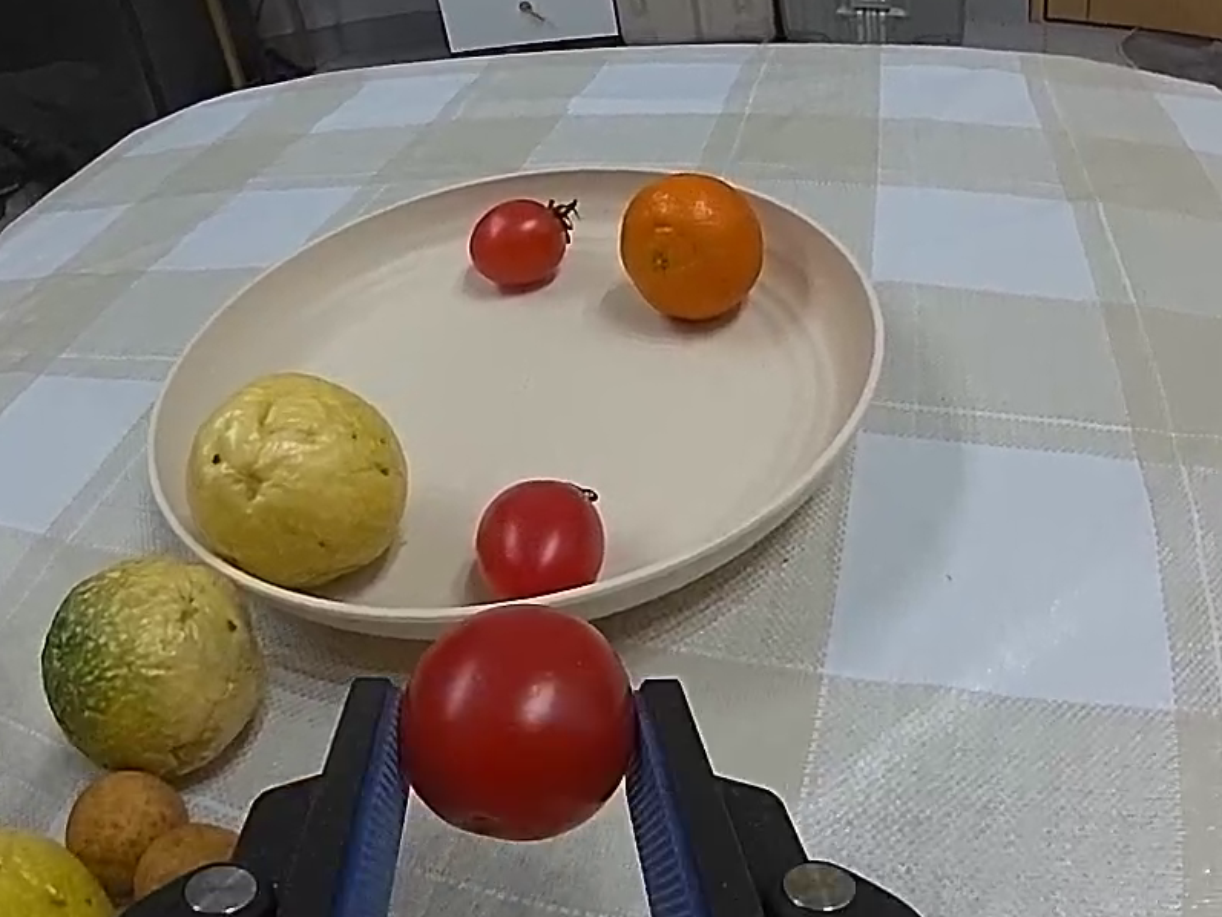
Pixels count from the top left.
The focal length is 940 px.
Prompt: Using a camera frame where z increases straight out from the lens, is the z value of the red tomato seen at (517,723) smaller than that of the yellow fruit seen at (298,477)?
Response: yes

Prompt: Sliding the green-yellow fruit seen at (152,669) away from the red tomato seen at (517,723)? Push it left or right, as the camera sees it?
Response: left

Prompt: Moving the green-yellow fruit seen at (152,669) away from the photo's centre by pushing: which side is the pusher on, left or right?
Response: right

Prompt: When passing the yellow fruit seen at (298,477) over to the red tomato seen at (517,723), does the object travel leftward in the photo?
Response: no

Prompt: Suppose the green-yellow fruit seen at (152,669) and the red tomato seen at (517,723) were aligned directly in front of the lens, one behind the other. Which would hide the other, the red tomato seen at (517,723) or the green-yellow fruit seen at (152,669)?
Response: the red tomato

